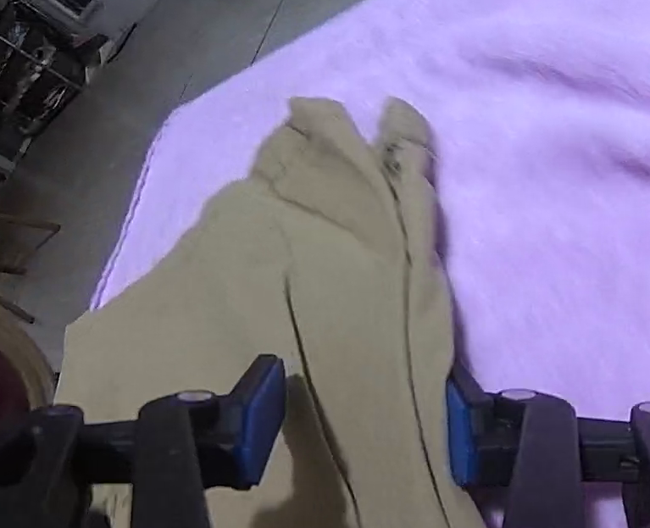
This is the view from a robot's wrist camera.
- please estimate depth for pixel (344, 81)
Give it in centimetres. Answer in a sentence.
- Pixel (344, 81) sits 26.9 cm from the camera.
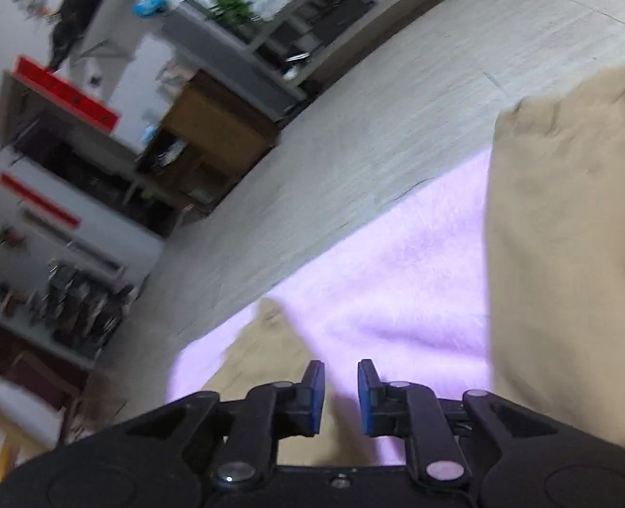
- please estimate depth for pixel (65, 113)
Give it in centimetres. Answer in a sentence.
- Pixel (65, 113) sits 229.9 cm from the camera.
